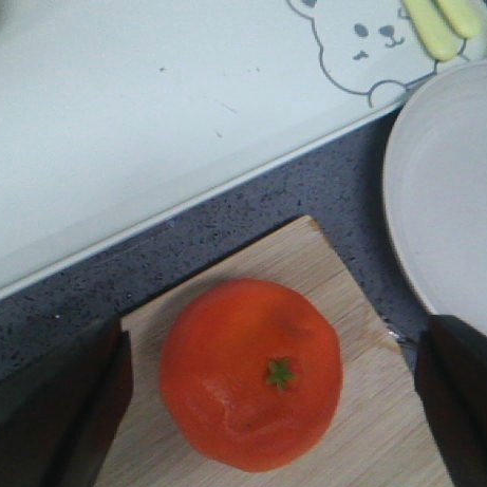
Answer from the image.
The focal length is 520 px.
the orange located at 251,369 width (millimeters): 69
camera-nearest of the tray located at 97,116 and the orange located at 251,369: orange
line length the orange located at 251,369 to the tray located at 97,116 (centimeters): 16.1
